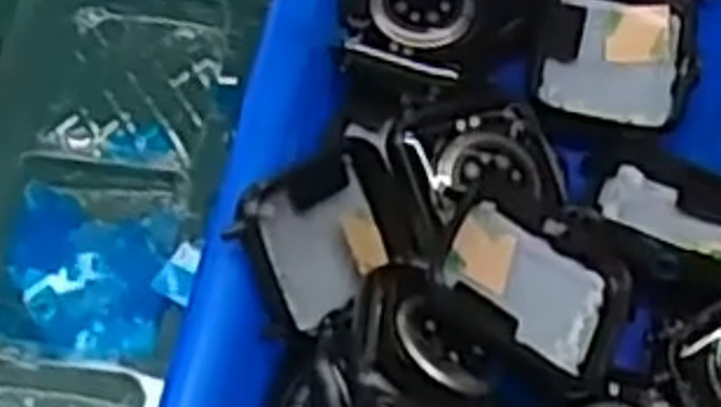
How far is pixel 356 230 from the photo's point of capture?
290 mm

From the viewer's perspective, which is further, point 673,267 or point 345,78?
point 345,78

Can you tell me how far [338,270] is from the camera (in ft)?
0.94

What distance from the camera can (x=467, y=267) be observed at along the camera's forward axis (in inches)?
11.02

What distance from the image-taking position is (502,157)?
0.29 meters

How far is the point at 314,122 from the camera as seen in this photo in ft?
1.00

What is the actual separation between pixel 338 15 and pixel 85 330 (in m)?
0.10

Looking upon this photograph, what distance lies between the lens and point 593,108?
1.035 ft

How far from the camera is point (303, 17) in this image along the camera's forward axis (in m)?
0.31

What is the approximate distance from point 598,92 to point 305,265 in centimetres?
8.8

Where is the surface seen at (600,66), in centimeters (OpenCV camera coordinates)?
(5.8, -3.3, 32.4)

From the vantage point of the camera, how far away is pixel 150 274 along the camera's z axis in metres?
0.31

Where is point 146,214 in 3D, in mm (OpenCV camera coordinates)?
(-52, 3, 320)

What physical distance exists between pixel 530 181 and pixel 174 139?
92 mm

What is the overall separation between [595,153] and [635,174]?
10 millimetres

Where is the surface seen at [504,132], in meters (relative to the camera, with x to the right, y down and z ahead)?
(0.032, -0.016, 0.298)

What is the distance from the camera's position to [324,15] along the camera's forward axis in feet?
1.02

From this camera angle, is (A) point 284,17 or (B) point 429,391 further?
(A) point 284,17

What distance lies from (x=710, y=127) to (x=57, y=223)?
16.1 centimetres

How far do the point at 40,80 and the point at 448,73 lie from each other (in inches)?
4.19

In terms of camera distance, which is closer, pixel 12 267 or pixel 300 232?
pixel 300 232
